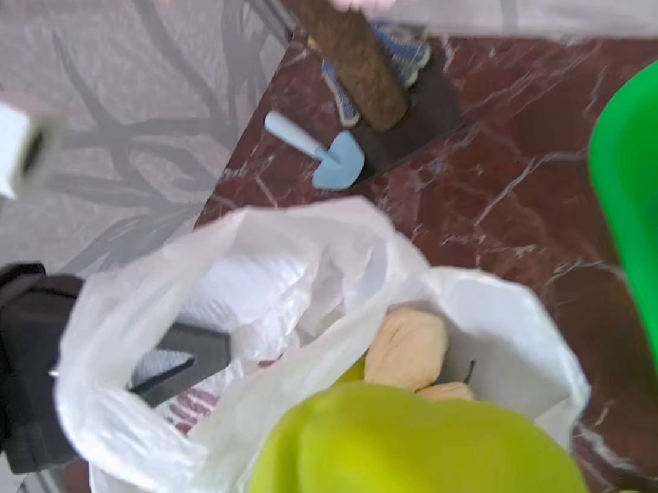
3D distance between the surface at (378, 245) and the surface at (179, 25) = 0.578 m
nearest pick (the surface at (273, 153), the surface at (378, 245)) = the surface at (378, 245)
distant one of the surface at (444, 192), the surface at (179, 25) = the surface at (179, 25)
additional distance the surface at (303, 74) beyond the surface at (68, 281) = 0.434 m
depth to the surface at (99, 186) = 0.618 m
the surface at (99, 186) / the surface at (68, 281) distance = 0.468 m
